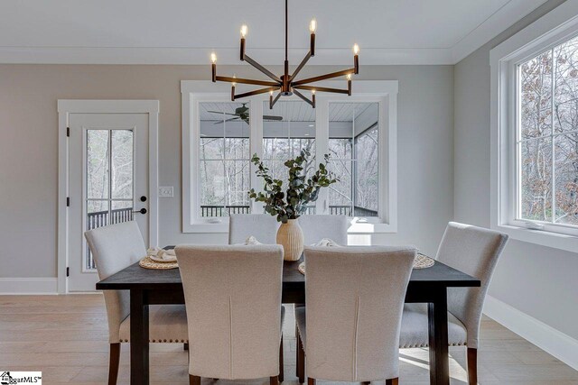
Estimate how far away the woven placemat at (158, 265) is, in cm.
181.4
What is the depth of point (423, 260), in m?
1.84
